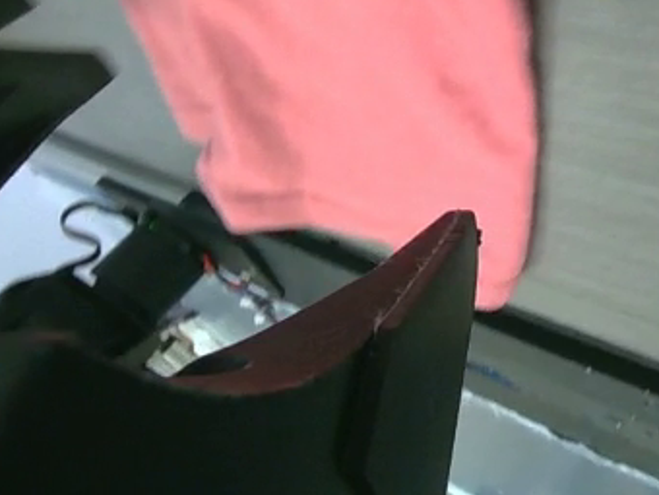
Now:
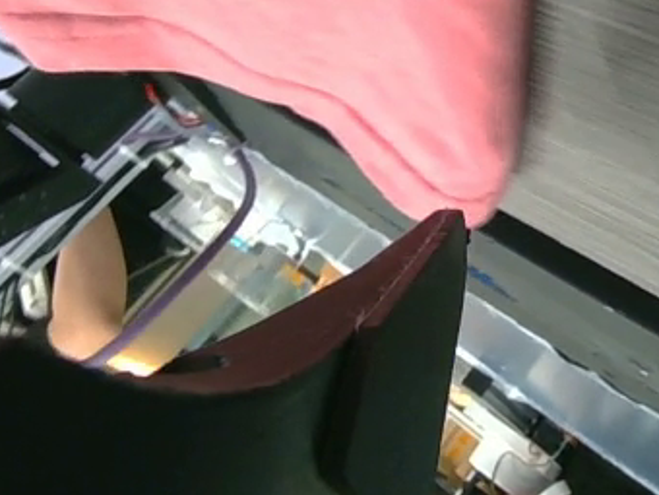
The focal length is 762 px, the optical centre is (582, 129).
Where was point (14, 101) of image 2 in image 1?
[95, 278]
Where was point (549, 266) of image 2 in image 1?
[546, 346]
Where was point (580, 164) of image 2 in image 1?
[566, 253]
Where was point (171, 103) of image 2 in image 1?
[220, 270]
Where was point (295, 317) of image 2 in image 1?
on the gripper
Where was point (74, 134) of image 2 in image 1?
[145, 301]
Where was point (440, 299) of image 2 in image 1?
on the gripper
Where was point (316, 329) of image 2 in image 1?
on the gripper
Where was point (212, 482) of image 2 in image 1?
on the gripper
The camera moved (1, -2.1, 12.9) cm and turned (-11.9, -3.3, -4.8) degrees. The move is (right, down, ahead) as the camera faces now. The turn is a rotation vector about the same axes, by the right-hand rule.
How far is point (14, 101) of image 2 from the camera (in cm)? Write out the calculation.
Match in image 1: (95, 278)
Lens distortion: too large to triangulate
Depth ≈ 43.2 cm
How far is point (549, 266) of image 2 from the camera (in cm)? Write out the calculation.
Match in image 1: (546, 346)
Lens distortion: small
Without the rotation = (546, 346) rotated by (11.9, 3.3, 4.8) degrees = (580, 180)
Disparity in y = 180 - 266 = -86 px
Pixels from centre = 180 - 129 = 51 px
Depth = (focal length * move down - pixels from centre * move ahead) / disparity = (762 * (-2.1) - 51 * 12.9) / (-86) = (-1600.2 - 657.9) / (-86) = -2258.1 / (-86) = 26.3 cm
